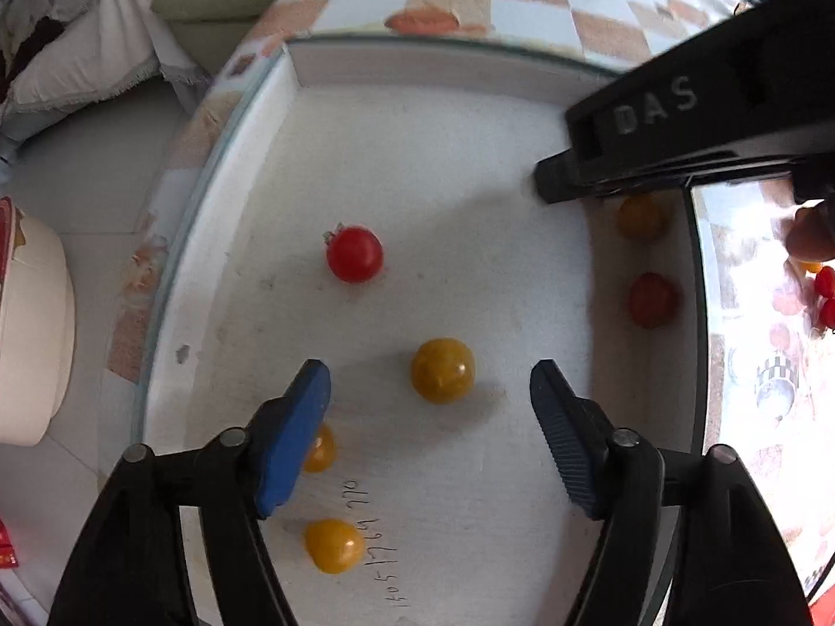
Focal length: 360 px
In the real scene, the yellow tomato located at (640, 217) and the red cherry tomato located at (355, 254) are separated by 123 mm, point to point.
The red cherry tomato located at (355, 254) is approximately 22 mm in width.
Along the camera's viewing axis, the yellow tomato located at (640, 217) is 140 mm out.
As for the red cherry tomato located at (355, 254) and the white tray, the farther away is the white tray.
